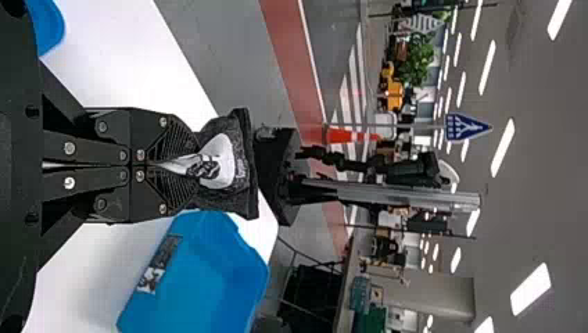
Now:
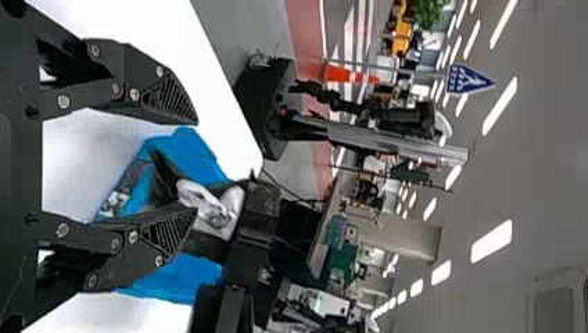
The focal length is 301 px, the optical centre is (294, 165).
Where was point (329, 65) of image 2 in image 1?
[330, 129]
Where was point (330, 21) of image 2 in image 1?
[326, 90]
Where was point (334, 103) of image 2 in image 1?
[340, 163]
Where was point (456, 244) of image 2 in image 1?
[494, 297]
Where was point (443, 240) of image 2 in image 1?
[477, 293]
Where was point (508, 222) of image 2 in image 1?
[542, 266]
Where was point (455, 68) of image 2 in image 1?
[450, 117]
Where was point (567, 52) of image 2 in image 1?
[553, 91]
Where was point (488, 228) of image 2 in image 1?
[524, 273]
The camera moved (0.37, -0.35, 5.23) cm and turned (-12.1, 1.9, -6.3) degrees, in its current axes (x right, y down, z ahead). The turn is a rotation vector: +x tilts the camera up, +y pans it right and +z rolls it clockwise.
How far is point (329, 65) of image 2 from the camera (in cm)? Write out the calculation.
Same point in image 1: (330, 129)
Lens distortion: small
Without the rotation = (330, 129) rotated by (12.1, -1.9, 6.3) degrees = (329, 66)
Disparity in y = 66 - 65 = 1 px, too small to triangulate
Depth ≈ 401.4 cm
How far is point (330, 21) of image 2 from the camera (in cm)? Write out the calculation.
Same point in image 1: (326, 90)
Lens distortion: small
Without the rotation = (326, 90) rotated by (12.1, -1.9, 6.3) degrees = (330, 22)
Disparity in y = 22 - 21 = 1 px, too small to triangulate
Depth ≈ 374.4 cm
